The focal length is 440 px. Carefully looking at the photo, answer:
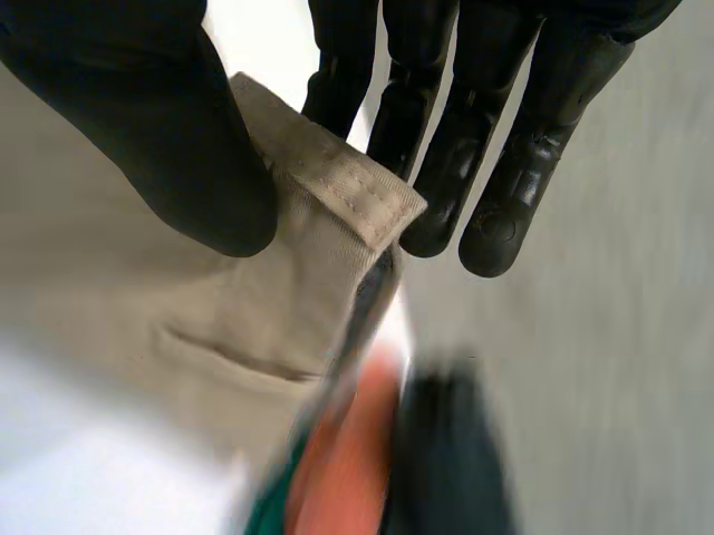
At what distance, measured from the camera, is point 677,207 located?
0.52 m

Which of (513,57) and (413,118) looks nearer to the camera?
(513,57)

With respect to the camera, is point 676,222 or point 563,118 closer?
point 563,118

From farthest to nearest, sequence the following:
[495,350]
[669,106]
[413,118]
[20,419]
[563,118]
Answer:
[495,350], [669,106], [20,419], [413,118], [563,118]

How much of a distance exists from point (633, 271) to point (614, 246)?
0.124ft

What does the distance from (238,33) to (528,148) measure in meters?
0.33

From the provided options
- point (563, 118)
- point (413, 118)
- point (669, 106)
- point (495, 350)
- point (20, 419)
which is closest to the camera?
point (563, 118)

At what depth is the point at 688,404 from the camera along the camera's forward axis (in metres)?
0.54

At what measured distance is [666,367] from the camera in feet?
1.78

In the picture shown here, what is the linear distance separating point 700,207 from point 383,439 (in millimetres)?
490

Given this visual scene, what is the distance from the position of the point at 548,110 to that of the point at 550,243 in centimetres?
51.7

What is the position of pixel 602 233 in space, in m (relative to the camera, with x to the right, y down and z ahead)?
(0.318, -0.039, 0.556)

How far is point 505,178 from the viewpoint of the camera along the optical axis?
11.8 cm

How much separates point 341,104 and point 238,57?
268 millimetres

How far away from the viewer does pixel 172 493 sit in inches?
9.04

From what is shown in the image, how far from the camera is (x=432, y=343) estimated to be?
26.04 inches

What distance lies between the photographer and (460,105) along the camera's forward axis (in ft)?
0.41

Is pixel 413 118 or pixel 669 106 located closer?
pixel 413 118

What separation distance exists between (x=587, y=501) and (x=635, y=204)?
0.40 m

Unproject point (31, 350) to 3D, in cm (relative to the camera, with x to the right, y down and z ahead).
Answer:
(-13.5, 3.6, 18.2)

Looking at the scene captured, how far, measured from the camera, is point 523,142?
0.12m

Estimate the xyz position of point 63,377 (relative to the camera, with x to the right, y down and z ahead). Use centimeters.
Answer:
(-12.7, 5.0, 19.1)

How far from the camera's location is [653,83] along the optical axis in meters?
0.52
